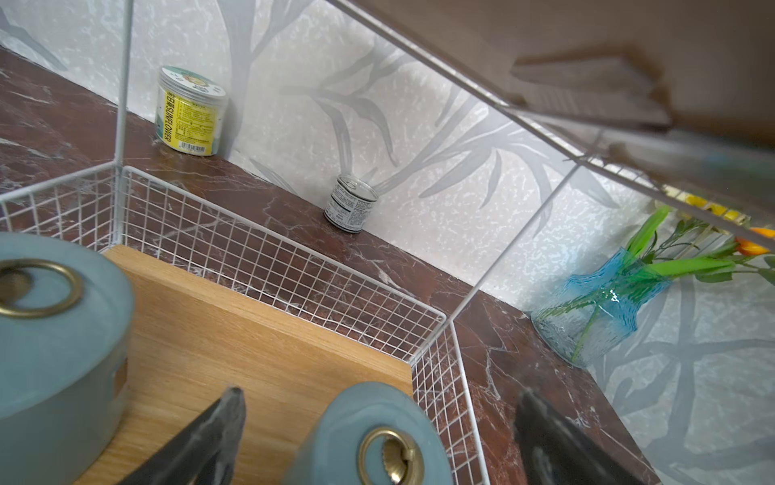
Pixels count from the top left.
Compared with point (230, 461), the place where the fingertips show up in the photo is higher.
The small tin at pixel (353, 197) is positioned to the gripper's left.
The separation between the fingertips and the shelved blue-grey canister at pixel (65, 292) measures 125 millimeters.
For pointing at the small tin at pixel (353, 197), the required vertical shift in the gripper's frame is down.
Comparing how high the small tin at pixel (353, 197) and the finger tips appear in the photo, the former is higher.
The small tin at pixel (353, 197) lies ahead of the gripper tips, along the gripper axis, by 349 millimeters.
